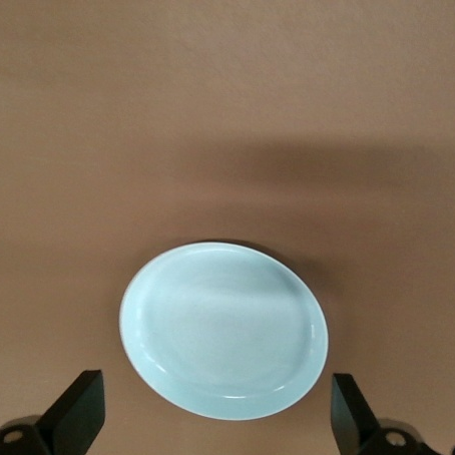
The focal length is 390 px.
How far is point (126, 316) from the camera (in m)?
0.359
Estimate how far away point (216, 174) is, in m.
0.313
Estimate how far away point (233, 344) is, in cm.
36.5
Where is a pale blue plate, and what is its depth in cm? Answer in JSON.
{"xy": [222, 330], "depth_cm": 36.0}
